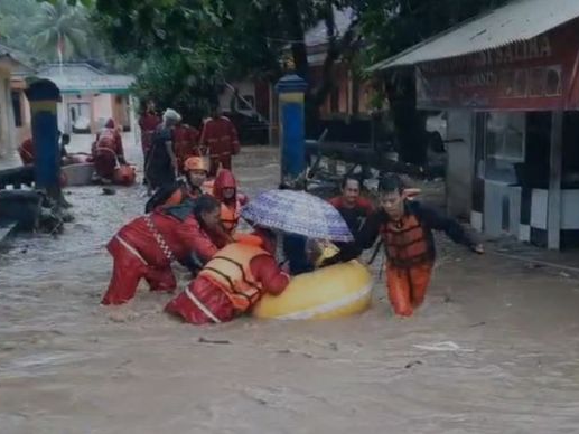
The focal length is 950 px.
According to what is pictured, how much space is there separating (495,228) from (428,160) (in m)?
8.17

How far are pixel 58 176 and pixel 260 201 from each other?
839 cm

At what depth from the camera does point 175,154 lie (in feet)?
53.5

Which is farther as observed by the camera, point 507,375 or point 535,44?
point 535,44

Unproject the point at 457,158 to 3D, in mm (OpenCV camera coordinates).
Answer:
(2288, -801, 13056)

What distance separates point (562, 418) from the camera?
530 centimetres

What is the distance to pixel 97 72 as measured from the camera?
179 feet

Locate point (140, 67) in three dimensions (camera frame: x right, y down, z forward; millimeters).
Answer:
(-6561, -6587, 41797)

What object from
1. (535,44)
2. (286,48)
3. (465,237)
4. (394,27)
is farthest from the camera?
(286,48)

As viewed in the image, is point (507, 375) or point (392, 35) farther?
point (392, 35)

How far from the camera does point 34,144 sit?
1442 centimetres

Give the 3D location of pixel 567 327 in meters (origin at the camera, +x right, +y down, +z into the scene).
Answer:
(2.15, 0.85, 7.43)

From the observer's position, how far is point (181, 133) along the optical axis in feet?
55.6

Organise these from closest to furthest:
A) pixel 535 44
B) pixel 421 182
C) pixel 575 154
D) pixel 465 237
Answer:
pixel 465 237 → pixel 535 44 → pixel 575 154 → pixel 421 182

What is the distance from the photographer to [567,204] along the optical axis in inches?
411

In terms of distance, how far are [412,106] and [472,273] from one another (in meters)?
9.49

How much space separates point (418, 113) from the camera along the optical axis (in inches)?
761

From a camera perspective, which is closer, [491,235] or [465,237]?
[465,237]

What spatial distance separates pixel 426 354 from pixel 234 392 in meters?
1.57

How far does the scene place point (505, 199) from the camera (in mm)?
11470

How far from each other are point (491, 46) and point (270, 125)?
89.3ft

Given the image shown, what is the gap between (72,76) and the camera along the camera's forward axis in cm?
5087

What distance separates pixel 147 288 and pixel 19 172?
696 centimetres
